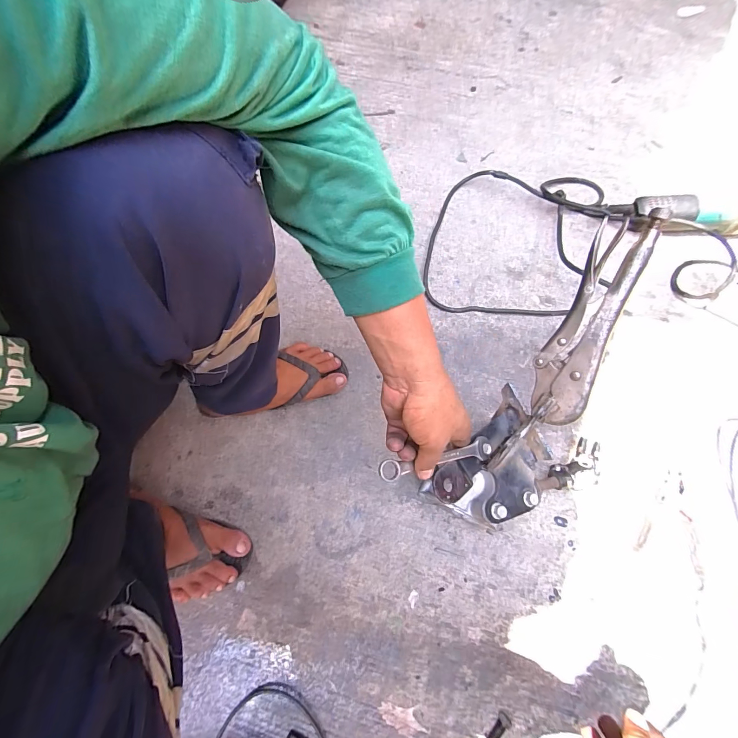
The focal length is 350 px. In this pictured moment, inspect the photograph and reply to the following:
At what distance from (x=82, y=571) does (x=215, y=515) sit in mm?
283

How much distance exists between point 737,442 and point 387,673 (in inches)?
25.48

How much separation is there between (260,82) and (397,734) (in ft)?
2.208

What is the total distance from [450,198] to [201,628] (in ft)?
2.874

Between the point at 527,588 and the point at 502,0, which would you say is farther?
the point at 502,0

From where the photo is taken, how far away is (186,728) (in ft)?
1.482

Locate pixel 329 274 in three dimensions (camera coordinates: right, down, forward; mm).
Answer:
(-33, -79, 293)

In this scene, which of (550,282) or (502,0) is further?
(502,0)

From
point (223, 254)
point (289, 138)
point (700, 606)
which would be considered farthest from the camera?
point (700, 606)

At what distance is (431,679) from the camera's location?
0.463 m

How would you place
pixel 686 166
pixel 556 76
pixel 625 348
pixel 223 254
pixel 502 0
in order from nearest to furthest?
pixel 223 254, pixel 625 348, pixel 686 166, pixel 556 76, pixel 502 0

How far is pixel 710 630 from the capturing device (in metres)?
0.482

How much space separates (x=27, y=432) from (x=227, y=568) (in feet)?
1.260

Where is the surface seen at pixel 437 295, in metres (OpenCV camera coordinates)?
(0.130, -0.139, 0.666)

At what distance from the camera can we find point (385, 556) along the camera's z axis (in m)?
0.513

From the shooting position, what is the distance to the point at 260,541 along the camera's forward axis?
1.717 ft

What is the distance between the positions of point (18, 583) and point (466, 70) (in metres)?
1.233

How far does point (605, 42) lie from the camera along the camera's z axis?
97.4 centimetres

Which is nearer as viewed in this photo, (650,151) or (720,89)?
(650,151)

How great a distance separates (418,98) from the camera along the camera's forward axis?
0.879m

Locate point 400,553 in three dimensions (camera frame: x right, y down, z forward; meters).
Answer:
(0.046, 0.270, 0.513)

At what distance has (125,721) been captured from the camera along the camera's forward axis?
0.206 m

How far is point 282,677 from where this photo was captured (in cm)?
46.7
